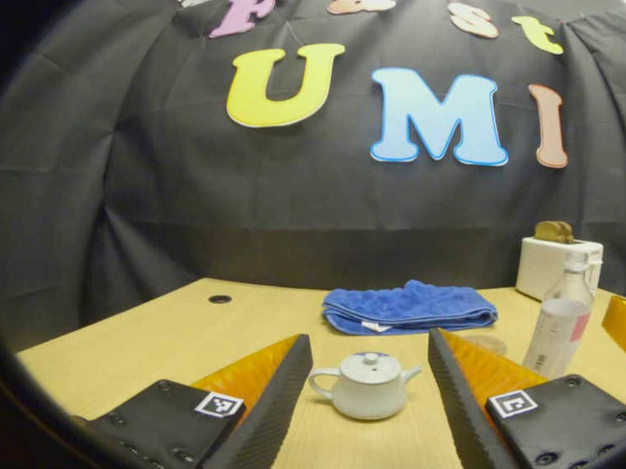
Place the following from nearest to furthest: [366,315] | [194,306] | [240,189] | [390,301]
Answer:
1. [366,315]
2. [390,301]
3. [194,306]
4. [240,189]

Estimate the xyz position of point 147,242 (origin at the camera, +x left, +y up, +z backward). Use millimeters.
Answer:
(557, -39, -768)

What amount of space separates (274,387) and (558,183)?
2.957 ft

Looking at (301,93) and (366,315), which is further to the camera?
(301,93)

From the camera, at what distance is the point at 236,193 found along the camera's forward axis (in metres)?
0.703

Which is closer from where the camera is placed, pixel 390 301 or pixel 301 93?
pixel 390 301

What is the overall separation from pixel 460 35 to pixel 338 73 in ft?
1.584

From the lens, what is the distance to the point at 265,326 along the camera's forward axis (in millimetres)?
494

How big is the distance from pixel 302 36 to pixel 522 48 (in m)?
0.801

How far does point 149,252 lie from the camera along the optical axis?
2.535 feet

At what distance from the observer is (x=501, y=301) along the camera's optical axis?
51.4 centimetres

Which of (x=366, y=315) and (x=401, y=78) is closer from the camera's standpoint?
(x=366, y=315)

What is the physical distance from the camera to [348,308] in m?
0.496

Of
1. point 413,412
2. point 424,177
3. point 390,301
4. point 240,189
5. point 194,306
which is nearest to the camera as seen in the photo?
point 413,412

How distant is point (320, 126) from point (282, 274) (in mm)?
465

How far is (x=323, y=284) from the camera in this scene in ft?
2.323

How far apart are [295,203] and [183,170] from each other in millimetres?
370

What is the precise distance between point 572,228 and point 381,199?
635 mm

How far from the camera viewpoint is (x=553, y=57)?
0.470 metres

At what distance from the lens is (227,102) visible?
0.680 meters

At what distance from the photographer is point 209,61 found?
0.690 metres

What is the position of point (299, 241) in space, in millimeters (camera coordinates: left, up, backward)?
(35, -20, -693)

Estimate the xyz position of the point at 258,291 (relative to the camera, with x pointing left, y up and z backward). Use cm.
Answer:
(15.1, -17.6, -70.2)
